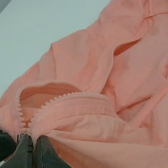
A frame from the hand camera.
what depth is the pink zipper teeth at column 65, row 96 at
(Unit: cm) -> 17.1cm
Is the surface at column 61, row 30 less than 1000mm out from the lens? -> Yep
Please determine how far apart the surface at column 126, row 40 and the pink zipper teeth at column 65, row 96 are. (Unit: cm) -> 35.4cm
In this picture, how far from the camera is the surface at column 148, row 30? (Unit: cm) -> 50.3cm
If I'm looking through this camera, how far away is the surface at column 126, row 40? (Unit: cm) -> 50.3cm
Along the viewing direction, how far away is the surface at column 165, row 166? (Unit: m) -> 0.233m
